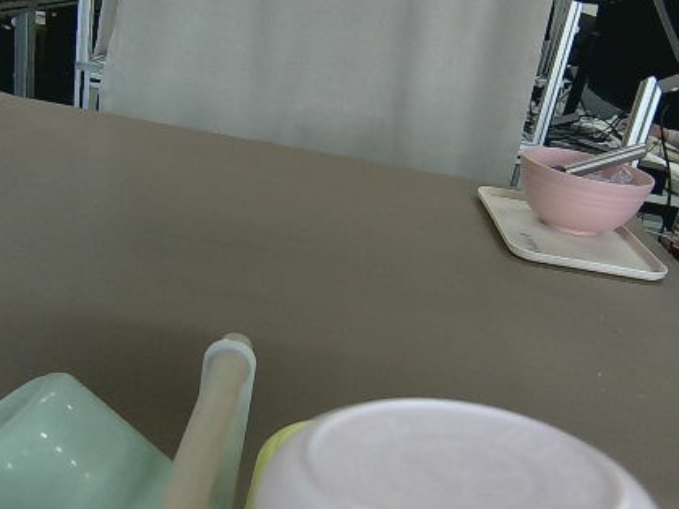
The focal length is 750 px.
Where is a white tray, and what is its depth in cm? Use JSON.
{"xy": [616, 253], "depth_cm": 106.1}
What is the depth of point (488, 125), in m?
1.91
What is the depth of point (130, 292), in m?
0.70
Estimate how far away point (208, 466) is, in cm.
22.4
